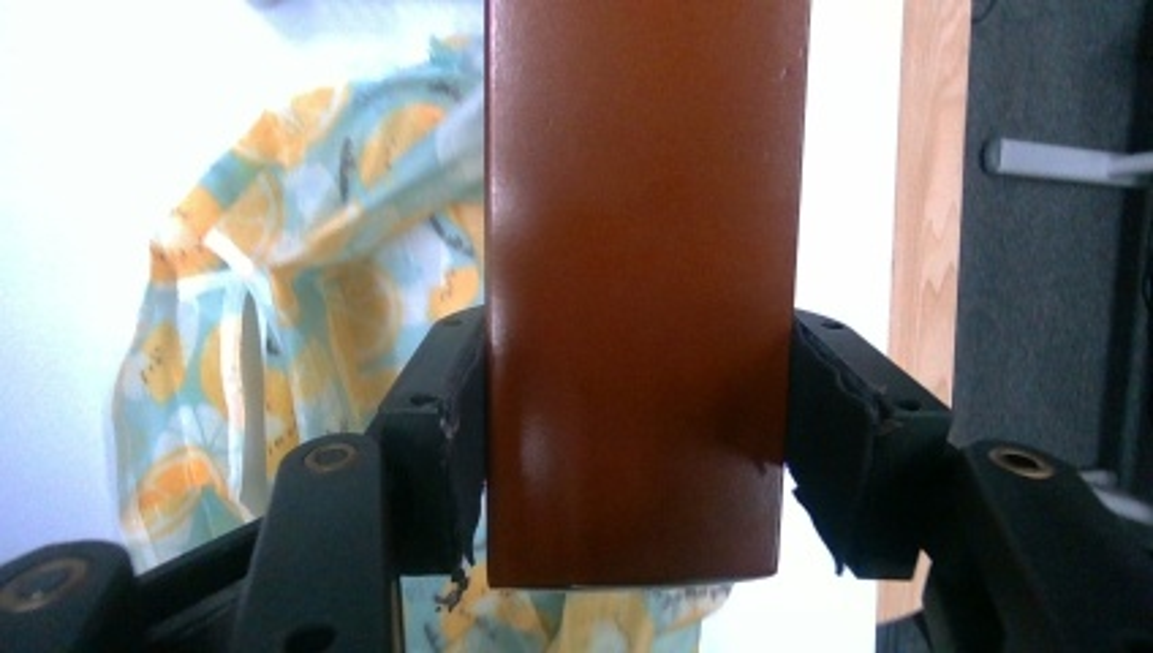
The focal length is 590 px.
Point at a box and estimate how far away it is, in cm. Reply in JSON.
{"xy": [634, 273], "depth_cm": 8.8}
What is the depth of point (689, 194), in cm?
8.7
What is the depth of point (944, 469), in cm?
7.0
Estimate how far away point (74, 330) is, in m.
0.224
